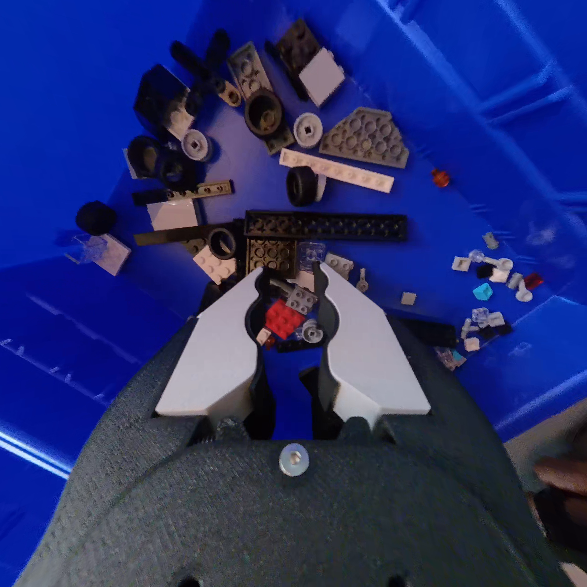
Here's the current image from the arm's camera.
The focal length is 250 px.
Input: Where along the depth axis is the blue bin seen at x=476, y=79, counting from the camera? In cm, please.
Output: About 8.1 centimeters.
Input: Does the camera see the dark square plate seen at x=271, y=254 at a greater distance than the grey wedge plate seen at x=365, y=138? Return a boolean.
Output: True
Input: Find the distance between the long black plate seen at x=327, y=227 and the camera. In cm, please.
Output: About 14.8 centimeters.
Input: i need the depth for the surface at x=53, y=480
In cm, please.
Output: About 23.2 centimeters.
